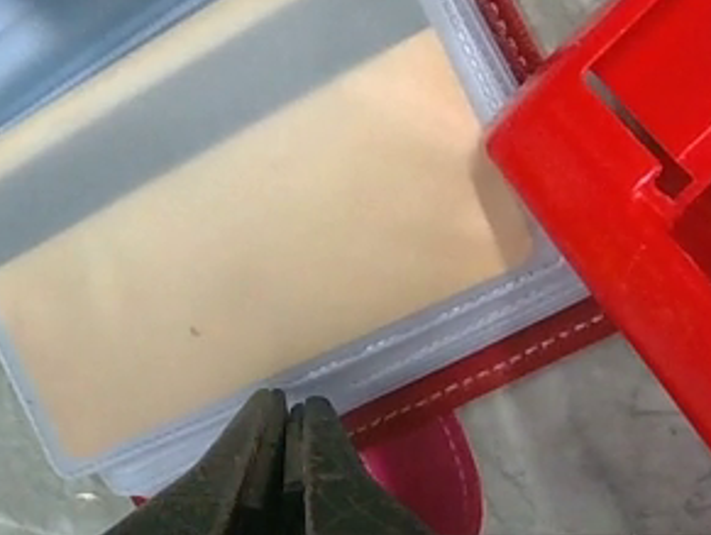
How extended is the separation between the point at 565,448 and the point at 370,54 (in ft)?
0.25

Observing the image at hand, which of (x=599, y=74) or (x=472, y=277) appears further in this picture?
(x=472, y=277)

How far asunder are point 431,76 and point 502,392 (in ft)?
0.20

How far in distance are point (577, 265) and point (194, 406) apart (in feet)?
0.25

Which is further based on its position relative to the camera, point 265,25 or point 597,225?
point 265,25

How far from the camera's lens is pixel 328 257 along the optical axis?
0.14 metres

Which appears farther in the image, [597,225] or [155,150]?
[155,150]

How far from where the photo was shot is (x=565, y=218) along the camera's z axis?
10.9cm

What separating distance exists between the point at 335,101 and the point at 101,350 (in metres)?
0.06

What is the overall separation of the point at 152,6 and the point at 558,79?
0.216 ft

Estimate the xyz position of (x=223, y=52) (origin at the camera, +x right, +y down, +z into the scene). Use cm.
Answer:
(-1.9, -3.1, 14.0)

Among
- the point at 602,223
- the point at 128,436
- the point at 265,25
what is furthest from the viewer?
the point at 128,436

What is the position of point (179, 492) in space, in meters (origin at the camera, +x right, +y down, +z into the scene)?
(-0.019, 0.024, 0.102)

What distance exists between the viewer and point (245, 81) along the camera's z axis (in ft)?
0.46

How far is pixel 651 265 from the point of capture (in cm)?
10.0

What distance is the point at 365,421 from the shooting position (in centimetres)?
16.5

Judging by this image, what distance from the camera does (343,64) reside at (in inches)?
5.36

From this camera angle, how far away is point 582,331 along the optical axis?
0.511 feet

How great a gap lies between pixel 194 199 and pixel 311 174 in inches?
0.75

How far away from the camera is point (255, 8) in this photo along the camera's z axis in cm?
13.8

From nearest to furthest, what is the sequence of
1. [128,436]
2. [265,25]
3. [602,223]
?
1. [602,223]
2. [265,25]
3. [128,436]

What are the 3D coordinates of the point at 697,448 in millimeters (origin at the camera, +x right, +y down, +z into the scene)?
(58, 31, 163)

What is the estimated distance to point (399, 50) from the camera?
0.439 ft
